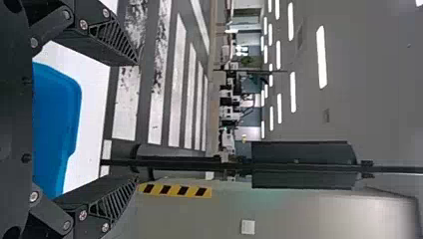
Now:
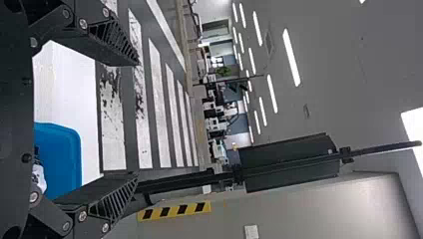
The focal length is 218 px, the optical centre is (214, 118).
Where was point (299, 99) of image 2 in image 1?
[322, 101]
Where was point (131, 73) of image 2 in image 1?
[154, 45]
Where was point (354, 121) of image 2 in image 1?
[378, 135]
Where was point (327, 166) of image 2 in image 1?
[343, 177]
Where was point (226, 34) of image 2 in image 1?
[256, 23]
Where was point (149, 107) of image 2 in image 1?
[166, 83]
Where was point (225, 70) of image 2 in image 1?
[249, 60]
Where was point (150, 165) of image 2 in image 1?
[158, 141]
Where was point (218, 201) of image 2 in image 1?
[220, 190]
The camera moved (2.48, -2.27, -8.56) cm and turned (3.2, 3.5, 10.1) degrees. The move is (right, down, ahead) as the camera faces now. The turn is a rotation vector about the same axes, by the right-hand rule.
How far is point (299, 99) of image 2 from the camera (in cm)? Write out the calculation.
In image 1: (322, 101)
Lens distortion: small
Corrected for the turn = (322, 101) rotated by (-3.2, -3.5, -10.1) degrees = (302, 97)
Parallax in x = 302 - 299 = 3 px, too small to triangulate
Depth: about 463.9 cm
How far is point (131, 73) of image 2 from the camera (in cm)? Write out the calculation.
In image 1: (154, 45)
Lens distortion: small
Corrected for the turn = (154, 45) rotated by (-3.2, -3.5, -10.1) degrees = (130, 70)
Parallax in y = 70 - 73 = -3 px, too small to triangulate
Depth: about 278.4 cm
